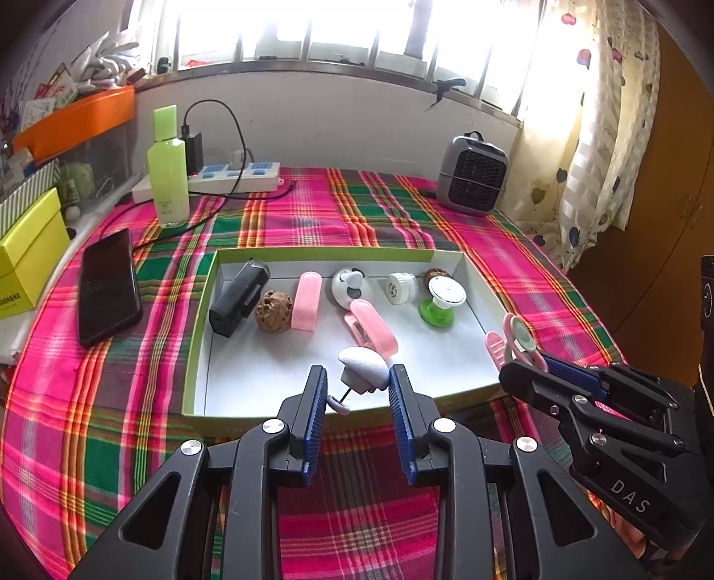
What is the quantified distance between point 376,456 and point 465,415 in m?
0.073

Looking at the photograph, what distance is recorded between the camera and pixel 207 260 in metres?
0.247

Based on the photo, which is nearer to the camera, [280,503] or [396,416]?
[396,416]

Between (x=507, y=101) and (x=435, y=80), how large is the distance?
0.237 metres

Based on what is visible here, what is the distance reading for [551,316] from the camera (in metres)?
0.282

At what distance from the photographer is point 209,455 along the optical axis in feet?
0.213

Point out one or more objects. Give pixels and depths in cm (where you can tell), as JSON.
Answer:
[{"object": "small grey heater", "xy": [471, 174], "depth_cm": 38.7}, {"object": "power strip", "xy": [232, 176], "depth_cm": 35.0}, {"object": "green-and-white spool", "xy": [440, 301], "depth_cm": 21.7}, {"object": "black phone", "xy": [110, 286]}, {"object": "green bottle", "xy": [168, 174], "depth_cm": 23.7}, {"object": "brown walnut", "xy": [273, 311], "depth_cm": 18.5}]

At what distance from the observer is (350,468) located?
0.144m

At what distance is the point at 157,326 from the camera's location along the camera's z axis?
0.186m

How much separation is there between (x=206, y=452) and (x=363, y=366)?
69mm

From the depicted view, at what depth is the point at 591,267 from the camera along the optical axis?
764 mm

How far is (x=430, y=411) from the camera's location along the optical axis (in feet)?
0.283

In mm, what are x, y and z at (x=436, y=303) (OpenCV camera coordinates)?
(68, 0, 229)

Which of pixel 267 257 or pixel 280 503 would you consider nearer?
pixel 280 503

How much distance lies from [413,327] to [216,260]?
175 millimetres

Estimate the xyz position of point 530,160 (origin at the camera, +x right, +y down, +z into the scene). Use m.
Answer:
(0.463, -0.381, 0.552)

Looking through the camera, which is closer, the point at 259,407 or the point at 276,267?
the point at 259,407

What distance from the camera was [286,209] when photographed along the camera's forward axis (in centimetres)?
34.1
